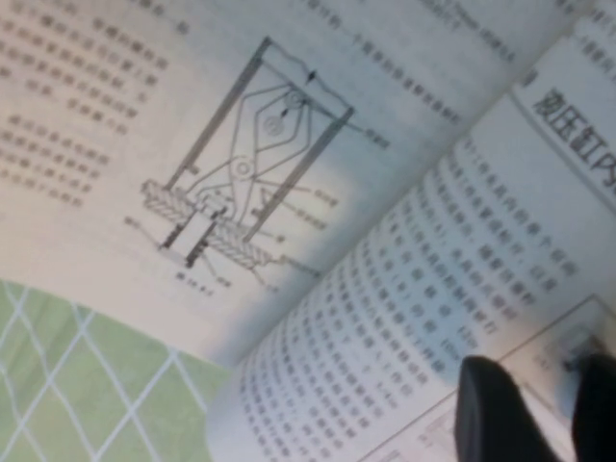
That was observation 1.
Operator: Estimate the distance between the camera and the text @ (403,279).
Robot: approximately 15.3cm
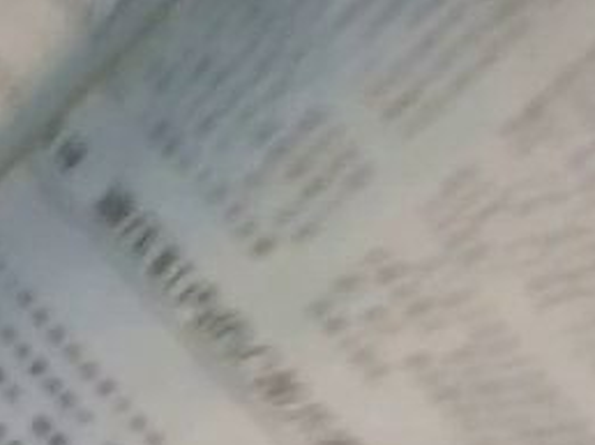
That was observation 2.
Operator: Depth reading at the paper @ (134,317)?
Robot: approximately 20.9cm
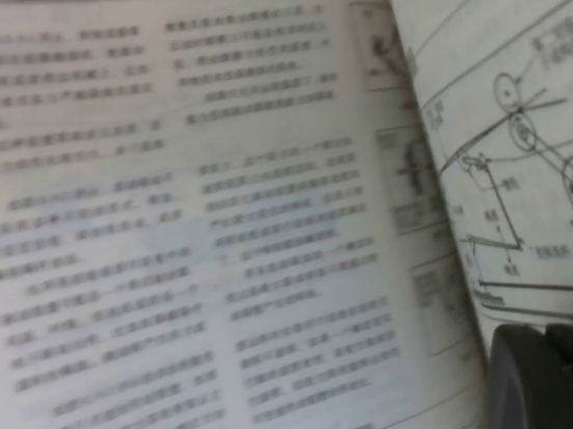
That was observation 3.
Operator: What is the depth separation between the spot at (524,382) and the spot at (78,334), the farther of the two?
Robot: approximately 5.3cm
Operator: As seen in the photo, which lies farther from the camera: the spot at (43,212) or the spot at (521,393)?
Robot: the spot at (43,212)
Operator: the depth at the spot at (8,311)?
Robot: approximately 14.2cm
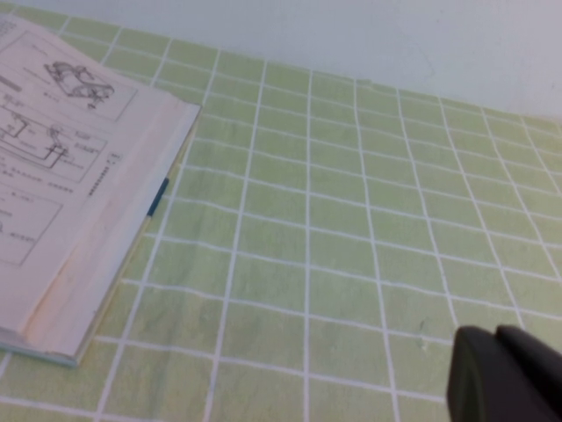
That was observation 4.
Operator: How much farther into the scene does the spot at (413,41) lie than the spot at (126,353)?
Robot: approximately 27.3cm
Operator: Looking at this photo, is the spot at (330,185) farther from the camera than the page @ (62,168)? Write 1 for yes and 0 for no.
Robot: 1
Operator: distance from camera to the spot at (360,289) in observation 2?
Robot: approximately 21.4cm
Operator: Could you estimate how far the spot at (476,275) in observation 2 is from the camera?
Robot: approximately 21.7cm
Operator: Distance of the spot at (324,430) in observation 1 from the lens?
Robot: approximately 16.5cm
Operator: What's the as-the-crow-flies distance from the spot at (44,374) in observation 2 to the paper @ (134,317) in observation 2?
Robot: approximately 1.6cm
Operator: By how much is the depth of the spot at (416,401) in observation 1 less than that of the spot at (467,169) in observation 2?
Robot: 6.3cm
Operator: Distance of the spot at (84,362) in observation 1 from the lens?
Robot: approximately 29.4cm
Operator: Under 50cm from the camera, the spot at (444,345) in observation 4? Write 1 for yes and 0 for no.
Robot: 1
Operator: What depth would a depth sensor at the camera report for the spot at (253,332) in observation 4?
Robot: approximately 29.5cm
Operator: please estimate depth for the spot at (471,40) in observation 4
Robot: approximately 53.8cm
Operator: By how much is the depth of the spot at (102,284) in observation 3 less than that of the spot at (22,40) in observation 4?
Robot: 26.3cm
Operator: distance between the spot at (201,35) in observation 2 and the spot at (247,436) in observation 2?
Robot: approximately 6.2cm
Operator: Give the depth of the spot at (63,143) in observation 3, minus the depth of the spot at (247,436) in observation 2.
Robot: -6.5cm
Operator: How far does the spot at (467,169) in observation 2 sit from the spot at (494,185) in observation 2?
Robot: approximately 0.5cm
